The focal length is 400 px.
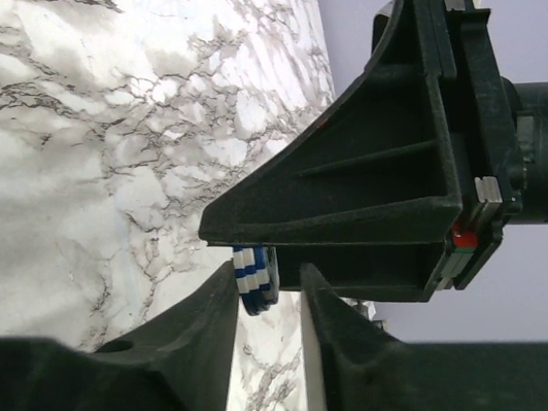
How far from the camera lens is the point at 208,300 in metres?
0.104

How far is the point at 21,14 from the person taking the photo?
20.0cm

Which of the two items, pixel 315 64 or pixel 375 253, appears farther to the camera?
pixel 315 64

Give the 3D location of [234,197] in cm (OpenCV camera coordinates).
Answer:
(-1.3, -0.3, 13.6)

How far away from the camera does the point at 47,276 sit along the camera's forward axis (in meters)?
0.186

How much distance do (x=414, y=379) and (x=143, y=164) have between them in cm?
24.9

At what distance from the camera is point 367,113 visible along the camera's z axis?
14.7cm

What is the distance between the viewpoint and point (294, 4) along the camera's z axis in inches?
24.52

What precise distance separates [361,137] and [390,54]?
3.5cm

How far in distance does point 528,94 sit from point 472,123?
0.093ft

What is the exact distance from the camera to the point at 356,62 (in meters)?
0.776

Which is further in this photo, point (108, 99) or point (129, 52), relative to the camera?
point (129, 52)

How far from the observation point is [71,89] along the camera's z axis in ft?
0.717

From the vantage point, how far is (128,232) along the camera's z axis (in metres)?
0.236

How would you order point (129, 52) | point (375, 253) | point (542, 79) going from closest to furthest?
point (375, 253), point (129, 52), point (542, 79)

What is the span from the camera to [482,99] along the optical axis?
131 mm

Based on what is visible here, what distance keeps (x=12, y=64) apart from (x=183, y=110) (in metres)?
0.129

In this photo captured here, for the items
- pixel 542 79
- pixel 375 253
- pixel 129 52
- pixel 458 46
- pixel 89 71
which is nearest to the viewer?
pixel 458 46

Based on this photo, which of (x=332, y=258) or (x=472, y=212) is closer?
(x=472, y=212)

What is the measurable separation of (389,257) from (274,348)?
238mm

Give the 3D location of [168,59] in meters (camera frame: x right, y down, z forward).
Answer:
(-0.078, -0.107, 0.303)

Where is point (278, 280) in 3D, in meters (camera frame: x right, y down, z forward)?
(0.002, 0.030, 0.162)
